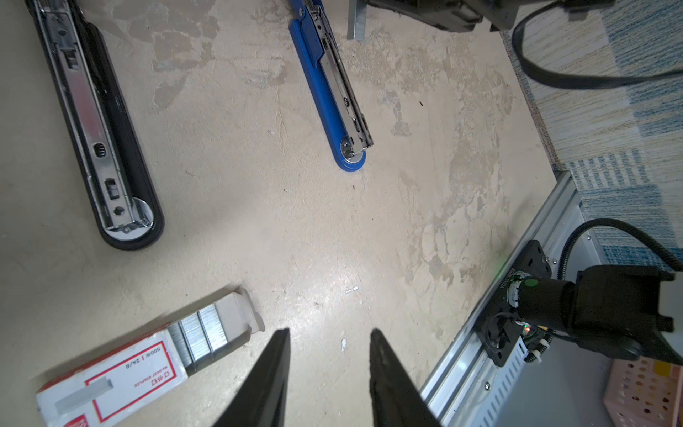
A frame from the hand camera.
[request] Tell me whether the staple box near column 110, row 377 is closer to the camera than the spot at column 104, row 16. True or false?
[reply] true
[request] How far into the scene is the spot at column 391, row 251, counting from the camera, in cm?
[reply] That's 27.5 cm.
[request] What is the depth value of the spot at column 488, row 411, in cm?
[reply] 31.6 cm or so.
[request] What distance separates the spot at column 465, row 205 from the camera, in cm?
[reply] About 34.0 cm from the camera.
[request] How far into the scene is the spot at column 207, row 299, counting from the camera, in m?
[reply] Around 0.191 m.
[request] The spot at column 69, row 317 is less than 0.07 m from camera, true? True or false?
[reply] false
